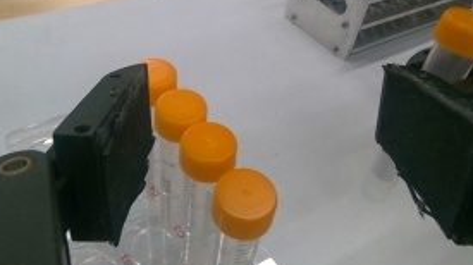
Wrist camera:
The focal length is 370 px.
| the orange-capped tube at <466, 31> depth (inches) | 5 |
